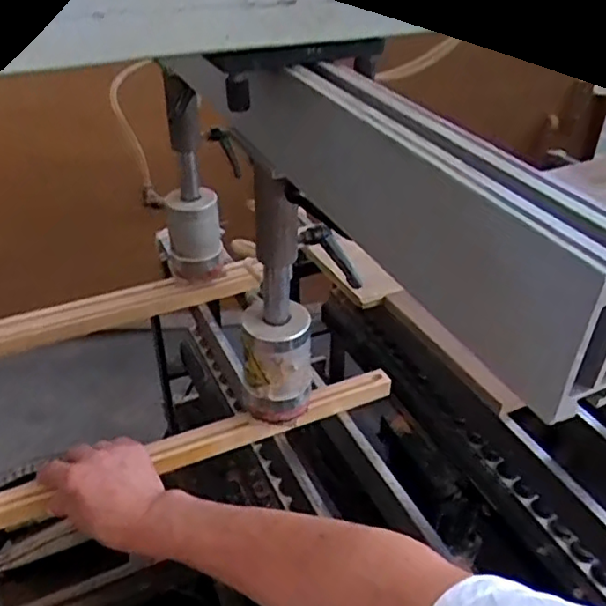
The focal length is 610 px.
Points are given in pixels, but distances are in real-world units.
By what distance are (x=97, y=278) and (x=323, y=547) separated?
196.1cm

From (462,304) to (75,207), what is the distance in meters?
1.966

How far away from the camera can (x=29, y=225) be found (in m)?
2.200

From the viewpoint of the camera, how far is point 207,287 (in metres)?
0.872

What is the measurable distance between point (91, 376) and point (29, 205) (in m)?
0.658

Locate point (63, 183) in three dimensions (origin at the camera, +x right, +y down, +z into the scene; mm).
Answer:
(-783, -391, 2001)

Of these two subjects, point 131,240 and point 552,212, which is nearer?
point 552,212

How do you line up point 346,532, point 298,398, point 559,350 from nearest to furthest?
point 559,350 < point 346,532 < point 298,398

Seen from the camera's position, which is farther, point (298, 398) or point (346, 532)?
point (298, 398)

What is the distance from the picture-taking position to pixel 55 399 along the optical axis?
88.96 inches

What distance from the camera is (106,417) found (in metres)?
2.384

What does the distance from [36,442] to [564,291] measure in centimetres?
236.4

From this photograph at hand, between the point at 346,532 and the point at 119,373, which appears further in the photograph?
the point at 119,373

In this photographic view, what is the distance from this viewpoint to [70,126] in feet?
6.084

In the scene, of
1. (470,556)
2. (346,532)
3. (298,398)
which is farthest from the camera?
(470,556)

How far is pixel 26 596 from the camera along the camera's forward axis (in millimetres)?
1590

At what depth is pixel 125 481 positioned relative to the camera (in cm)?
53.6

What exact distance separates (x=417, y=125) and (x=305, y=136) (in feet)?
0.331

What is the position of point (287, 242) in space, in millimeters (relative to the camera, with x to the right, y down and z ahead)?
(-14, -55, 553)

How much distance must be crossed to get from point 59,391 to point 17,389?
14.5 centimetres

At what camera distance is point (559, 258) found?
0.724ft

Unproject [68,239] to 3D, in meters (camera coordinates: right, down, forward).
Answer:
(-0.824, -0.224, 2.146)

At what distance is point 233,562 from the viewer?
1.489ft
